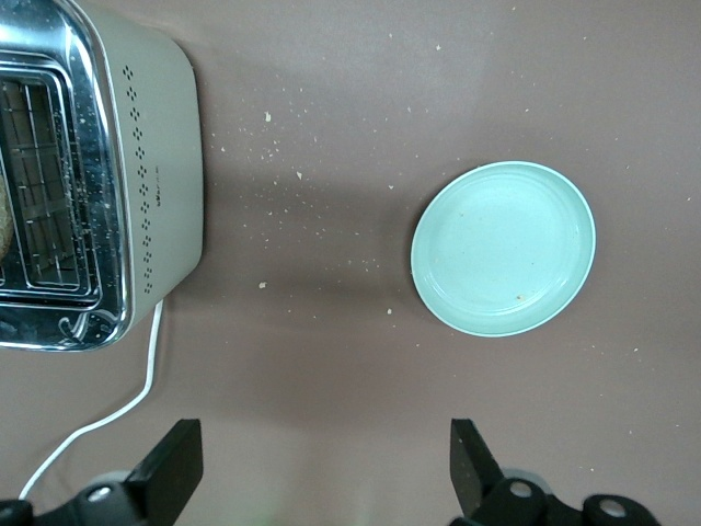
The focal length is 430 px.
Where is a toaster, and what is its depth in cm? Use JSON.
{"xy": [101, 141], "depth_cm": 26.5}
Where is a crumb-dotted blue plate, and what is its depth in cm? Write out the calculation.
Pixel: (505, 240)
Edge pixels: (436, 316), (570, 182)
Span in the image = √((570 - 436)² + (316 - 182)²) = 190 px
Physical span ≈ 20.2 cm
Depth = focal length · physical span / span in the image = 430 · 20.2 / 190 = 45.7 cm
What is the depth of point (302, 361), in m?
0.53
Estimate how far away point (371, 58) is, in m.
0.41
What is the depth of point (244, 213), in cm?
46.6
